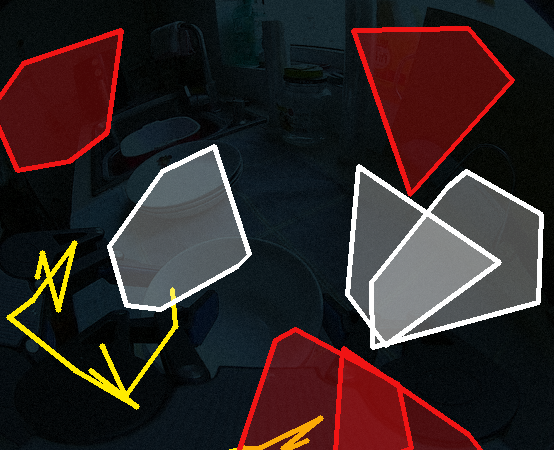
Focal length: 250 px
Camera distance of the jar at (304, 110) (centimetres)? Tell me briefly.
Roughly 42.9 cm from the viewpoint.
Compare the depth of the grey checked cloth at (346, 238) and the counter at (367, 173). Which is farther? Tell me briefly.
The counter, it's more distant.
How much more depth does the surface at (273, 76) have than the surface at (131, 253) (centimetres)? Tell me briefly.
Just about 16.8 cm.
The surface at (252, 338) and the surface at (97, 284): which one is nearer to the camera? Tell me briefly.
That's the surface at (252, 338).
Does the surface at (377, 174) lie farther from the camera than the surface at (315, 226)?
Yes.
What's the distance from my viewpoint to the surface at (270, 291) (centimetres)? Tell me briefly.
That's 16.4 cm.
